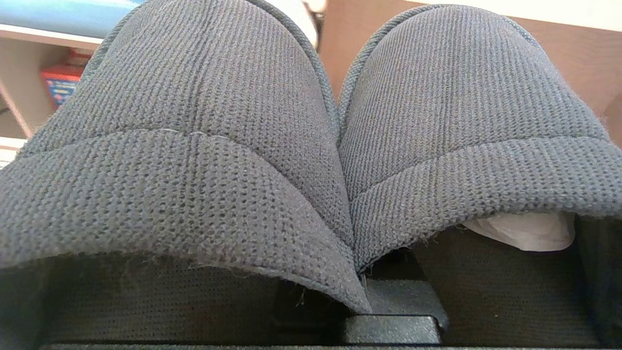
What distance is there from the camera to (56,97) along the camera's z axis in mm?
914

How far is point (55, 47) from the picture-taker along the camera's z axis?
0.891m

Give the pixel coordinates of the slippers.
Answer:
[311, 145]
